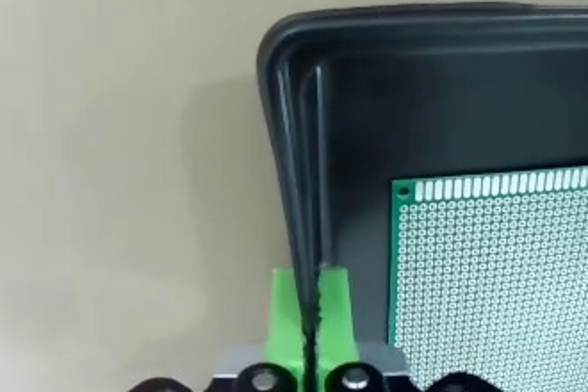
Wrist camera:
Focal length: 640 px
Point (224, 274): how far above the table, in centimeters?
0.0
